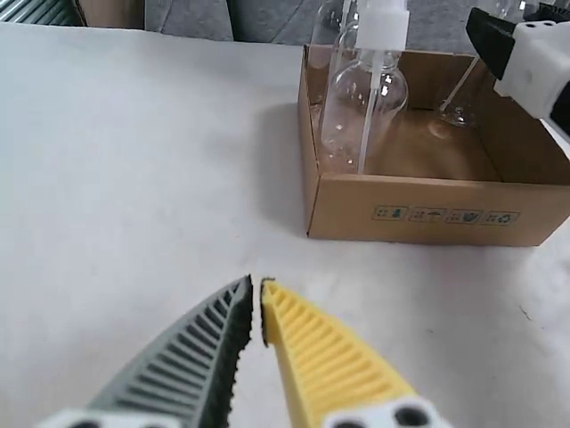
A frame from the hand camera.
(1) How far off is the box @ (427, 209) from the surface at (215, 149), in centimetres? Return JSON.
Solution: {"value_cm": 16.6}
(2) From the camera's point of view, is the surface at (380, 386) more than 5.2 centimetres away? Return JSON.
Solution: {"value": true}
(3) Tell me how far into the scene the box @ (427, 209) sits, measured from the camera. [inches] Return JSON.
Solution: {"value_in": 9.2}
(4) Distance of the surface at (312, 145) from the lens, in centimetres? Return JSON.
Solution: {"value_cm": 25.3}
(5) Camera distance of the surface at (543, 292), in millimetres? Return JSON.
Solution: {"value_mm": 243}
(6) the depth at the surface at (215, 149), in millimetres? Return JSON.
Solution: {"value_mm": 314}
